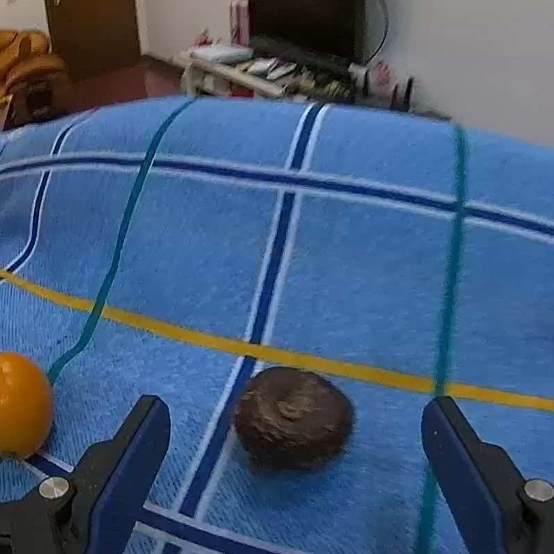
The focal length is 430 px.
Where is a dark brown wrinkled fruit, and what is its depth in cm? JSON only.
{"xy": [293, 426], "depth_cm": 12.8}
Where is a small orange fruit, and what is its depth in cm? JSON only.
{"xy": [10, 402], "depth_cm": 11.9}
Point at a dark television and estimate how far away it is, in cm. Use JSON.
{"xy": [307, 4], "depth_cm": 144.8}
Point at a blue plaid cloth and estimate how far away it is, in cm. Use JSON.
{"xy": [359, 243], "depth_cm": 18.6}
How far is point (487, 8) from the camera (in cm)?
100.0
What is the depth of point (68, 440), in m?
0.139
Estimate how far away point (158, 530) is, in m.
0.120
